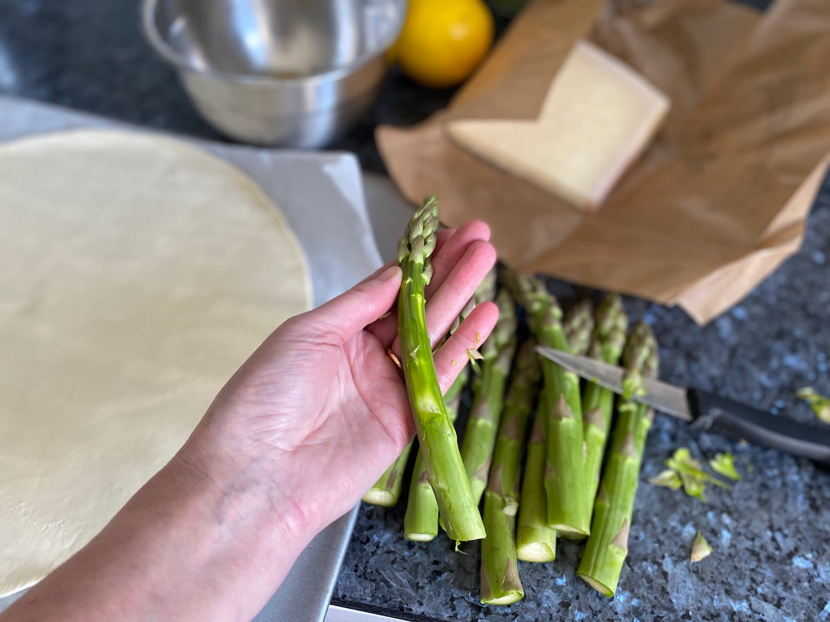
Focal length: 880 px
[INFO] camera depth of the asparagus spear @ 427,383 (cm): 36.6
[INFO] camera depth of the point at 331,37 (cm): 62.4
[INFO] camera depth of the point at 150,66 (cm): 69.7
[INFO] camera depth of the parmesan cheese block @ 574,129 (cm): 59.6
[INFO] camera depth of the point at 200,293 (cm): 49.2
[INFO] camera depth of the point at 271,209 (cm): 53.8
